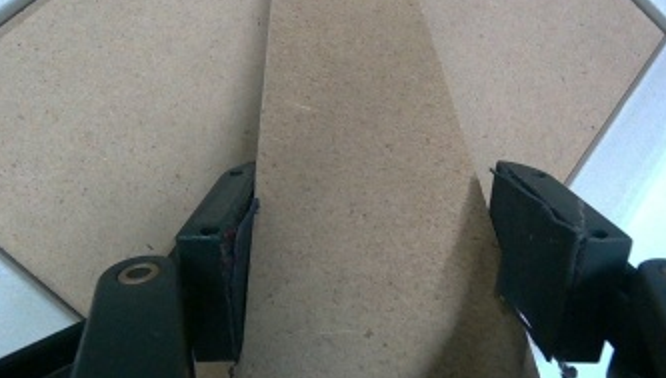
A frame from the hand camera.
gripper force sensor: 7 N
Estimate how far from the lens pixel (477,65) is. About 6.4 in.
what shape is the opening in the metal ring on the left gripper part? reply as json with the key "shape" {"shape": "round"}
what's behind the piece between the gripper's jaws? there's a flat brown board behind it, with a pale surface showing past its edges.
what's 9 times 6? it's 54
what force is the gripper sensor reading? the gripper force sensor reads 7 newtons.
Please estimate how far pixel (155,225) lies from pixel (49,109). About 1.9 in.
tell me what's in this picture two dark gripper jaws sit on either side of a tapered brown fibreboard piece, which lies in front of a larger brown board.
